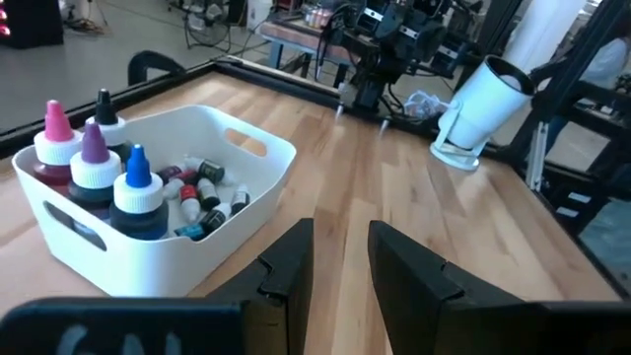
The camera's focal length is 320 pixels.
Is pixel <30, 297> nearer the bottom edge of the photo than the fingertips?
yes

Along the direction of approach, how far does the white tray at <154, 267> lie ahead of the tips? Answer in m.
0.073

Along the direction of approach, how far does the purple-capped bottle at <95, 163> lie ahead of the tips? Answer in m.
0.094

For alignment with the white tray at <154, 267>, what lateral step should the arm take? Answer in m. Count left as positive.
+0.114

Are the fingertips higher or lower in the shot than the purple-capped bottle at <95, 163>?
lower

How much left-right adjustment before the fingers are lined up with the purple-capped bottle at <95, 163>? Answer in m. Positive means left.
+0.151

